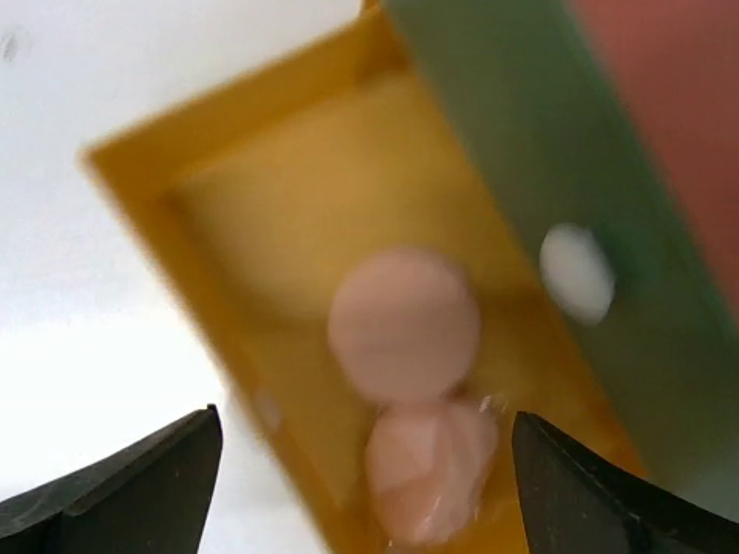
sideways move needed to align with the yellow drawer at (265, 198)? To be in line with the yellow drawer at (265, 198), the fingertips should slide 1.7 inches to the left.
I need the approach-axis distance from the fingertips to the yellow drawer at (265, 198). For the fingertips to be even with the yellow drawer at (265, 198), the arm must advance 4.5 inches.
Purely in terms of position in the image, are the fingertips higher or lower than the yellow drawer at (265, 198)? The fingertips are lower in the image.
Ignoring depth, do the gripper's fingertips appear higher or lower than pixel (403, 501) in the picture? The gripper's fingertips are higher in the picture.
